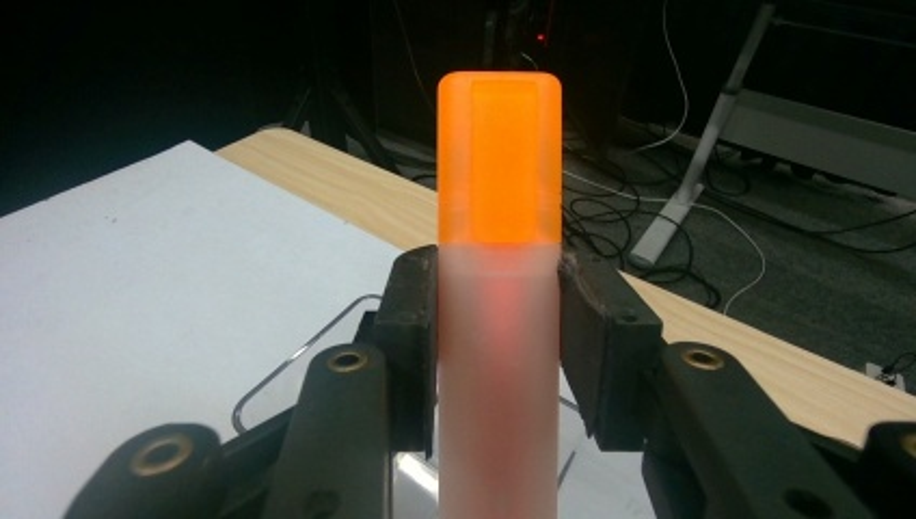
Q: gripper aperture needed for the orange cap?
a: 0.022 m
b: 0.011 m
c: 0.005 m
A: a: 0.022 m
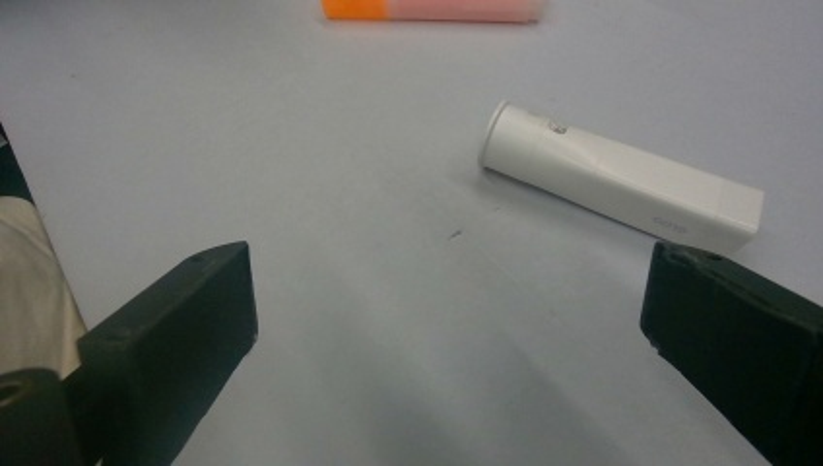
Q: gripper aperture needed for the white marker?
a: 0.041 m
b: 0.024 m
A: b: 0.024 m
